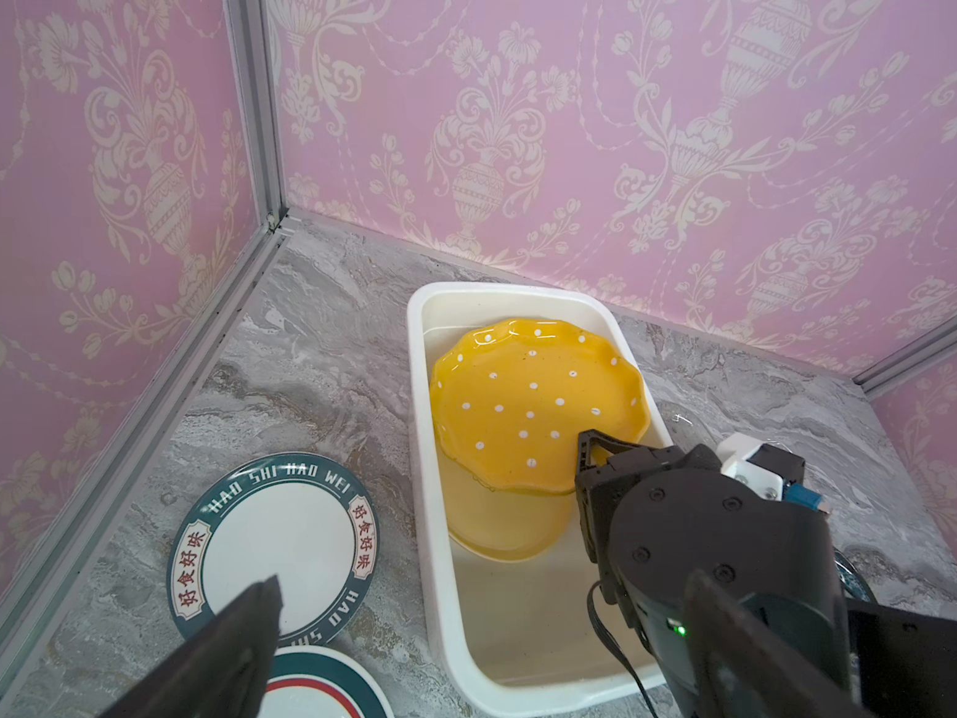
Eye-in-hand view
Input: Would the test x < width / 2 evaluate to true for the lettered plate located at 282,519?
Output: yes
Input: Should the camera swing right or left to bring the lettered plate located at 282,519 toward the centre of the view?
Output: left
